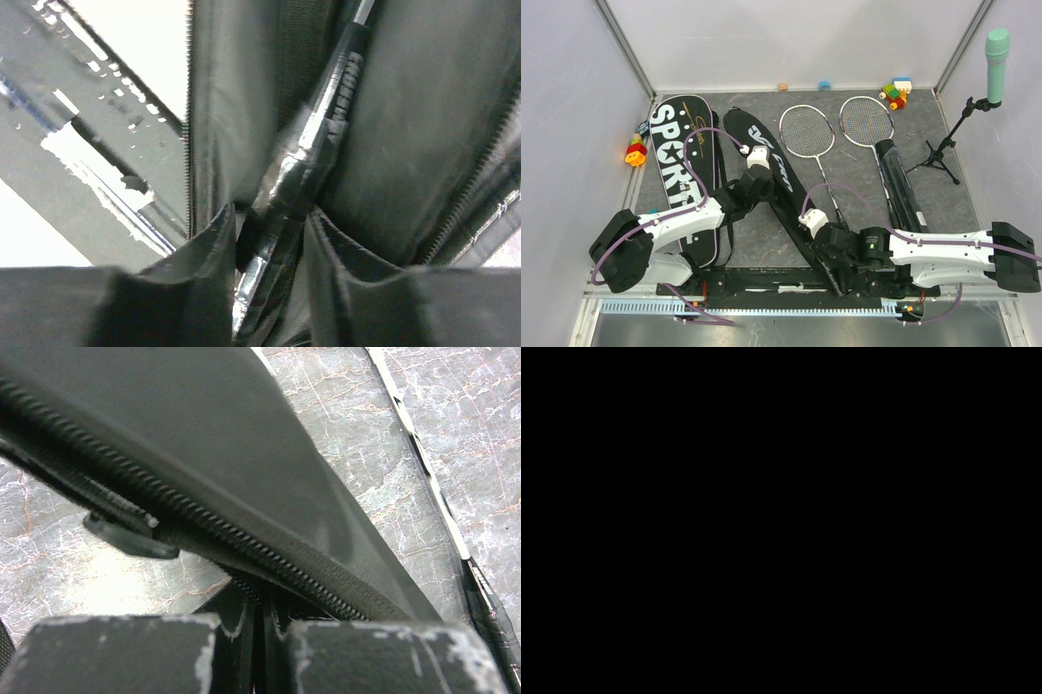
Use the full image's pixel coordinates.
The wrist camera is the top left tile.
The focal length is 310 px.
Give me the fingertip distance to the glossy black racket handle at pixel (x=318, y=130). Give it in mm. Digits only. 47
